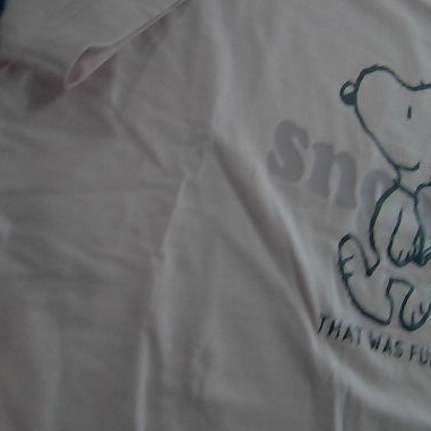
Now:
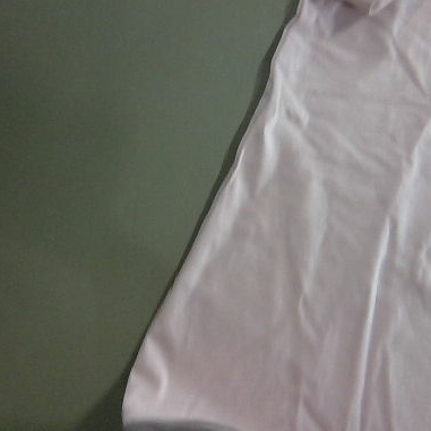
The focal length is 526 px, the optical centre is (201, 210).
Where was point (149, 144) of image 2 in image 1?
out of view
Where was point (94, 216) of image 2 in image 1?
out of view
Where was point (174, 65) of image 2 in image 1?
out of view
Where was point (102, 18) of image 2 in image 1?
out of view
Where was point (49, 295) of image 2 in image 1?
out of view
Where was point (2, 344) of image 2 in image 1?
out of view
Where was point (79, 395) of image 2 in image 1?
out of view
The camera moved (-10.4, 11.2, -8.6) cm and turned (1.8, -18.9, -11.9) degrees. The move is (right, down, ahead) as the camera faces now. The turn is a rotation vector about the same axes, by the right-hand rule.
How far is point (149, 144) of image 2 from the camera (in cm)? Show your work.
Match in image 1: out of view, so can't triangulate
Depth: about 28.0 cm
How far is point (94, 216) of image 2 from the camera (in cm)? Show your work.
Match in image 1: out of view, so can't triangulate
Depth: about 27.2 cm
